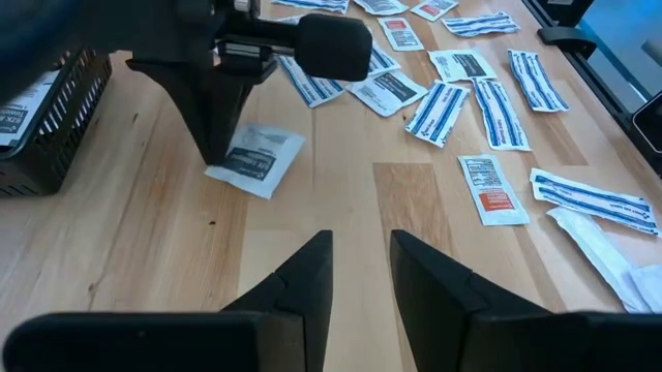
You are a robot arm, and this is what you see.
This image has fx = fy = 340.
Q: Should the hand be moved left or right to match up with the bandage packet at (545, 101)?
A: Right.
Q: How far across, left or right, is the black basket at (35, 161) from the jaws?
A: Left by 17.6 cm.
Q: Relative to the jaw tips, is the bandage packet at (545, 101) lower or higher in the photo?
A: Higher.
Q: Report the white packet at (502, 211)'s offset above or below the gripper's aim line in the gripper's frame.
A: Down by 3.9 cm.
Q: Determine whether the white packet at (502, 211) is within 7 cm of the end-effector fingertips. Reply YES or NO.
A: NO.
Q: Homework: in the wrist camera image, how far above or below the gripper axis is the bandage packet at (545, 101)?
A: Up by 2.7 cm.
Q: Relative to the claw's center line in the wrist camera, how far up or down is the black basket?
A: Up by 0.7 cm.
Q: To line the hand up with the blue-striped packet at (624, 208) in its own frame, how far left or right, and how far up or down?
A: Right by 20.2 cm, then down by 4.0 cm.
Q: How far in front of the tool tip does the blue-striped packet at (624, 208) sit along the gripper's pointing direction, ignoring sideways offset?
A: 12.7 cm.
